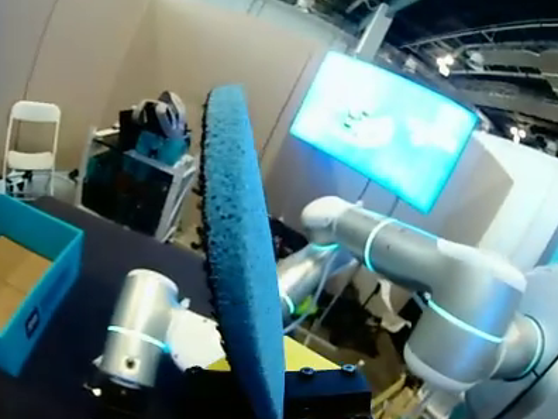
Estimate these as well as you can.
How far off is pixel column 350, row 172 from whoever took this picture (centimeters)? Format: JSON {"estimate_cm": 214.1}
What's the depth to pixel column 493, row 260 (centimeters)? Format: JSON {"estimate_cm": 27.9}
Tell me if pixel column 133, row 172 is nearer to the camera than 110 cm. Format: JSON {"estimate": false}
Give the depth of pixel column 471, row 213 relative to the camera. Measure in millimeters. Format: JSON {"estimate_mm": 2310}
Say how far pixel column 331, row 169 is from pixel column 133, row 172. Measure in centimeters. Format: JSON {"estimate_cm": 142.0}
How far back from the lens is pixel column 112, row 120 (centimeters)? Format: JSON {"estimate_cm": 214.9}
